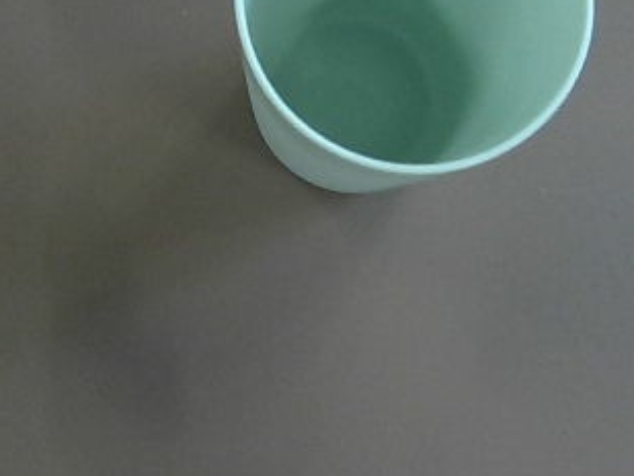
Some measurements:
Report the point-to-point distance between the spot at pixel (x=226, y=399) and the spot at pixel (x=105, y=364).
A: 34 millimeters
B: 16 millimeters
A
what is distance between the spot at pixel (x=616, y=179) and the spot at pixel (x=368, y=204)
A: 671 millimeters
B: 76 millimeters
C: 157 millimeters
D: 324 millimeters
B
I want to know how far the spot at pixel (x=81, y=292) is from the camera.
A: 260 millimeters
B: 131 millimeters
A
